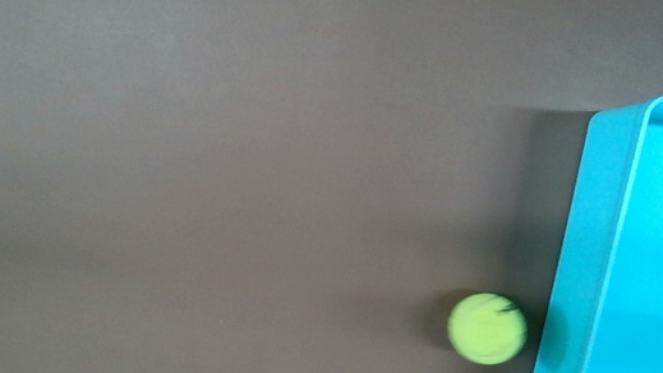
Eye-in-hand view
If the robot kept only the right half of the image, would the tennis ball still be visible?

Yes

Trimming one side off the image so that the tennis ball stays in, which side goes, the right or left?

Left

